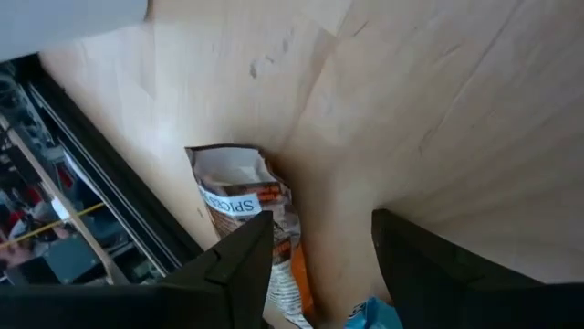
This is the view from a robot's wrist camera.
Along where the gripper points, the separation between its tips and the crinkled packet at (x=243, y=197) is 0.7 inches.
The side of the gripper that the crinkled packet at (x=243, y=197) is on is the left.
